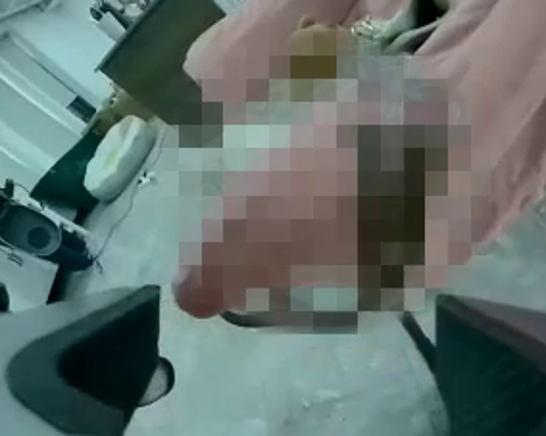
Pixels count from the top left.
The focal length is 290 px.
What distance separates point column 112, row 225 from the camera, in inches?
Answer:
92.0 in
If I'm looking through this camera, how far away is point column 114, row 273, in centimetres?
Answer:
186.2 cm
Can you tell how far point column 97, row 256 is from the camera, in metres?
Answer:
2.248 m
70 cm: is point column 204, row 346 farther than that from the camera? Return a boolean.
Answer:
True
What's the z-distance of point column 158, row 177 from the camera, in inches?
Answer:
84.2 in
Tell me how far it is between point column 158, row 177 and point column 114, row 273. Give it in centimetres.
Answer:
76.6 cm
